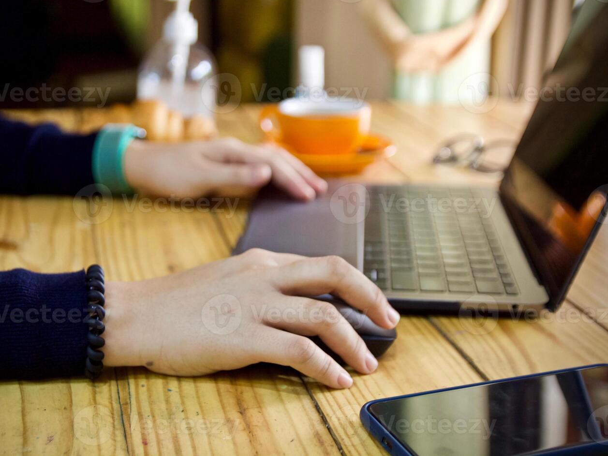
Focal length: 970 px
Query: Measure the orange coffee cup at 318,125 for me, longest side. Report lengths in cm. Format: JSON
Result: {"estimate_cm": 11.5}
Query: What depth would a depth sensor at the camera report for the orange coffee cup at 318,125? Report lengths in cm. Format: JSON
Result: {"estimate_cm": 99.4}
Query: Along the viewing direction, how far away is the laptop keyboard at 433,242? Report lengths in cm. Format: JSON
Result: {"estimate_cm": 78.3}
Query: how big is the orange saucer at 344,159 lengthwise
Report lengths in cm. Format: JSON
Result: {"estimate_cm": 12.9}
